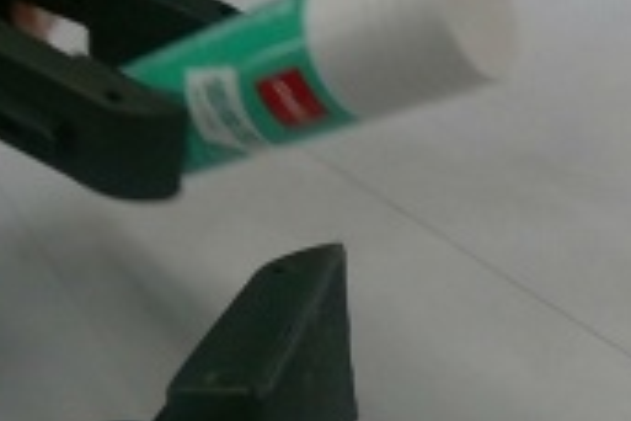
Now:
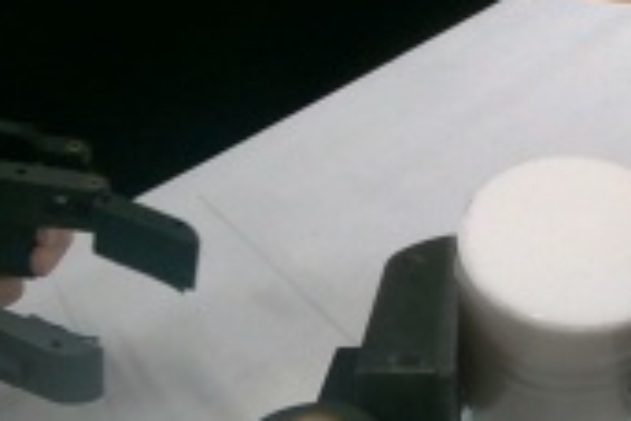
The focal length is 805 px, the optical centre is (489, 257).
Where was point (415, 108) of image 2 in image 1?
out of view
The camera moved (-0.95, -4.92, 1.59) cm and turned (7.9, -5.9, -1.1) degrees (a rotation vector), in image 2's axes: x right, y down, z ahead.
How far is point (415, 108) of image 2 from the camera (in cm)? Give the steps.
In image 1: out of view, so can't triangulate
Estimated depth ≈ 50.5 cm
